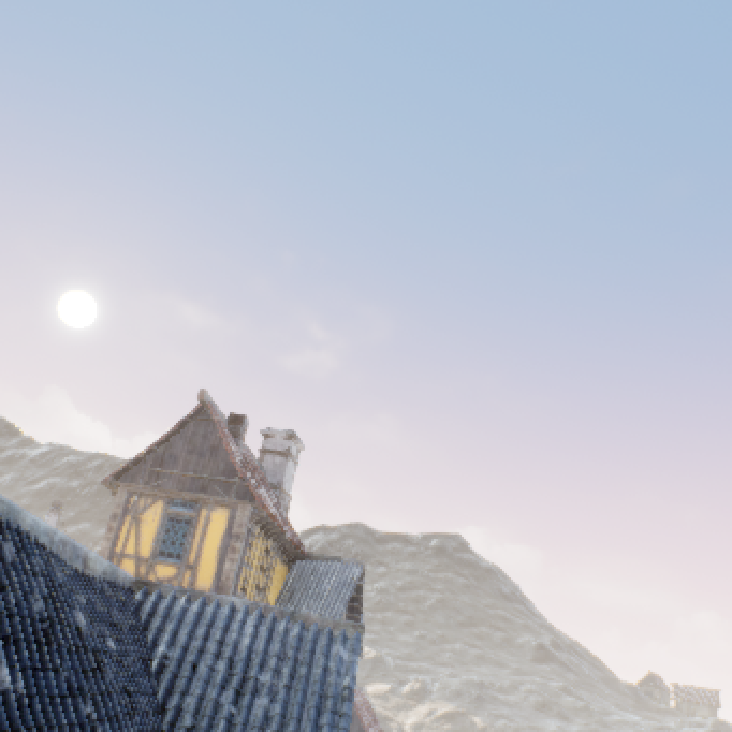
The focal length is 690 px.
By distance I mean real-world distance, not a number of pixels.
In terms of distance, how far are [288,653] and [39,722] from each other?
4441mm

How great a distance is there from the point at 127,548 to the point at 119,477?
2.24m

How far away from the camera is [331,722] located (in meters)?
7.19

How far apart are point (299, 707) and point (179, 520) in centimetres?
1228

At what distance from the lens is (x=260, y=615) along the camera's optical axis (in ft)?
27.6

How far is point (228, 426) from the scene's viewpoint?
21627mm

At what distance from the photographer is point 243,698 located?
729 cm

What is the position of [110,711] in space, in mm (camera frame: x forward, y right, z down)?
(5165, -2095, 2845)

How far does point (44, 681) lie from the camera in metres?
4.22

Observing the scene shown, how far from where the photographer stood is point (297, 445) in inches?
1080

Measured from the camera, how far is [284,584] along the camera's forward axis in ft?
74.5

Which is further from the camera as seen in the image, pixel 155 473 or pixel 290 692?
pixel 155 473

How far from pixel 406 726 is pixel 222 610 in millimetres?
75288

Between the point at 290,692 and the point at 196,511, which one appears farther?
the point at 196,511

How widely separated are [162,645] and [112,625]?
1315 mm

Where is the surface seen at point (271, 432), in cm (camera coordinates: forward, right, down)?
(2704, -388, 290)

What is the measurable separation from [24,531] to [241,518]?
13.6 metres

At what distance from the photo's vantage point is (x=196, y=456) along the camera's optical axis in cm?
1967

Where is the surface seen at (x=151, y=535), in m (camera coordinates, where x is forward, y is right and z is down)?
(18.54, -6.11, 4.91)

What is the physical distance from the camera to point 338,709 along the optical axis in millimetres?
7412
